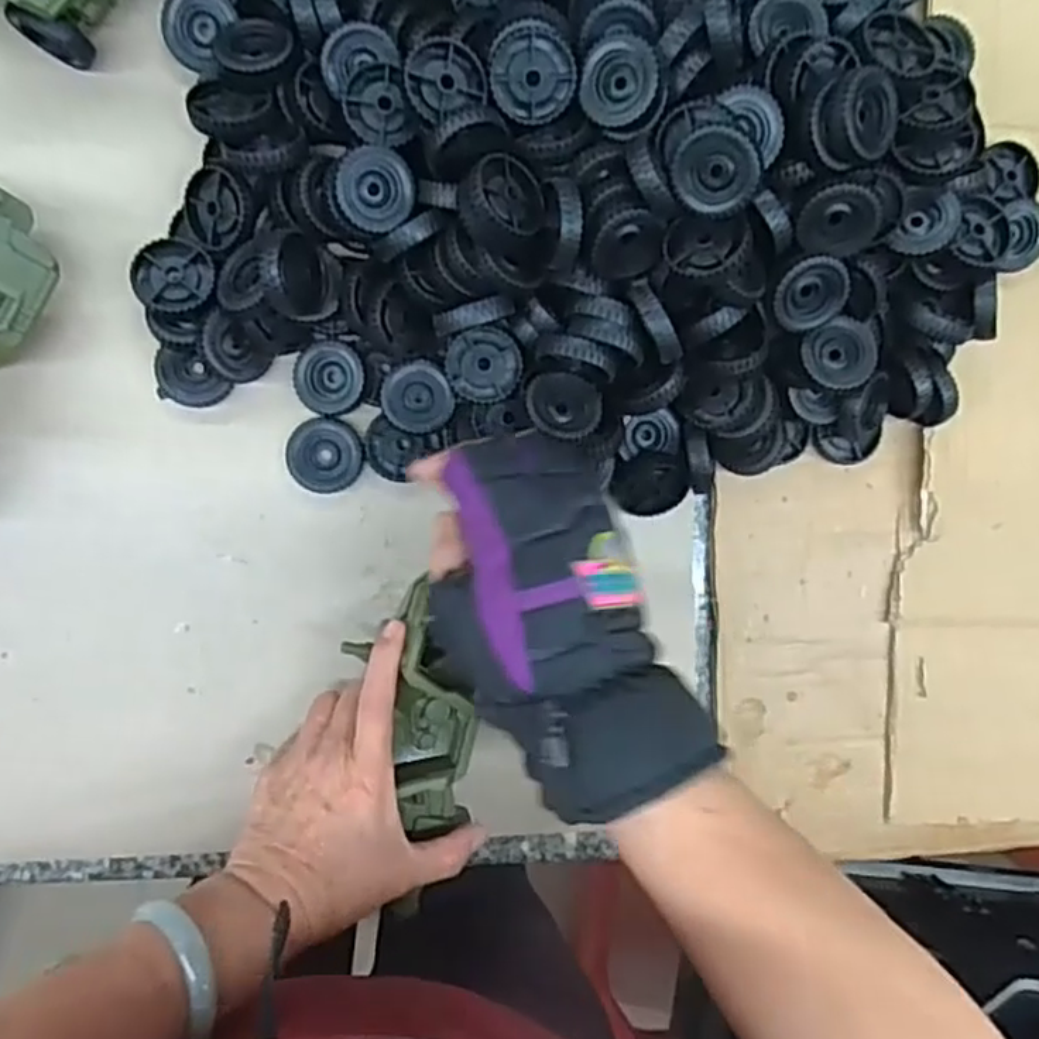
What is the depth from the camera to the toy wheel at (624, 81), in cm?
44.8
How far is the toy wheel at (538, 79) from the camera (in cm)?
45.2
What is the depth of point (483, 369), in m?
0.504
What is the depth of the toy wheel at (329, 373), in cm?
51.1
